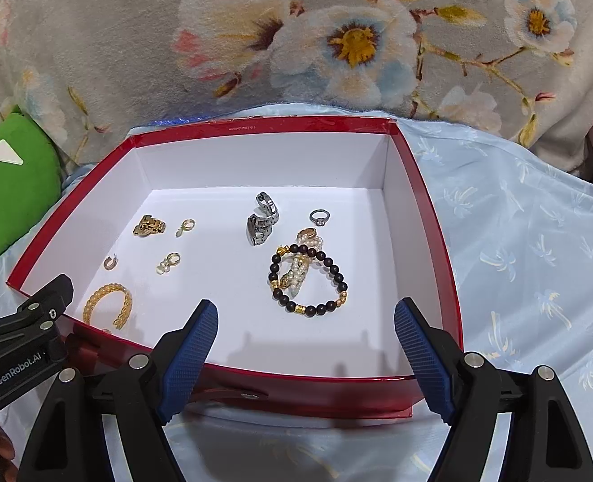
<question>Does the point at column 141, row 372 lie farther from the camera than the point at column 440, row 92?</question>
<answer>No</answer>
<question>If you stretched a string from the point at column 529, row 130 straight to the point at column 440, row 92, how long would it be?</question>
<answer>It's about 18.3cm.</answer>
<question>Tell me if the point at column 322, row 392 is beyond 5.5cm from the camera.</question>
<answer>Yes</answer>
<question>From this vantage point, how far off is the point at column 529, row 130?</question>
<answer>Estimated at 32.2cm.</answer>
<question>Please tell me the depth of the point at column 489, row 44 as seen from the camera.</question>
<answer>Somewhere near 25.3cm.</answer>
